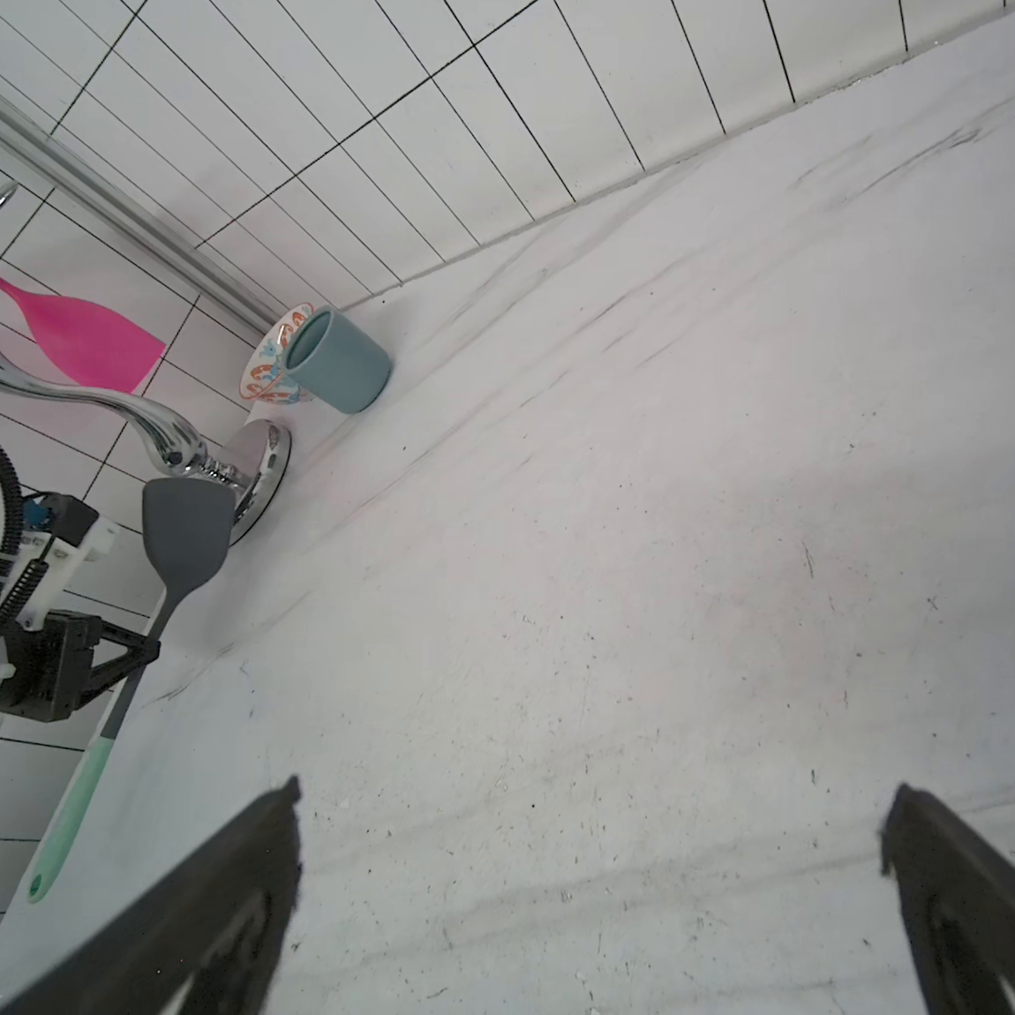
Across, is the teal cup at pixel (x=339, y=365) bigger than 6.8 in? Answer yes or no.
No.
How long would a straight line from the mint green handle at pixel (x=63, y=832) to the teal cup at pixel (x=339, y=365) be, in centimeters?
46.4 cm.
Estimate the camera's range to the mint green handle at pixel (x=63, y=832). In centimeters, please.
53.3 cm.
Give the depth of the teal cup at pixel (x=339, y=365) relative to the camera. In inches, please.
21.6 in.
